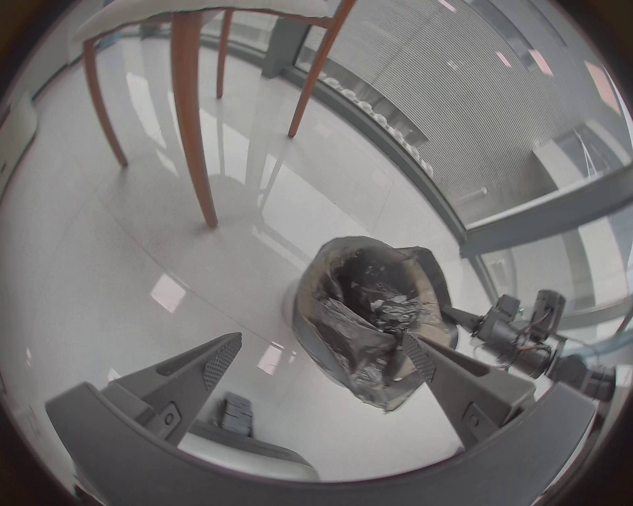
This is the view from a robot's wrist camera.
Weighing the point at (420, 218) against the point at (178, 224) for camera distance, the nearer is the point at (178, 224).
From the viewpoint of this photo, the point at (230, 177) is 39 cm away.
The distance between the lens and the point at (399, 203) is 65 cm.
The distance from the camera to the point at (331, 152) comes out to 54 cm.
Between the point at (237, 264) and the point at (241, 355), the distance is 21 cm.
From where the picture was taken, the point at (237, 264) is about 37 cm away.
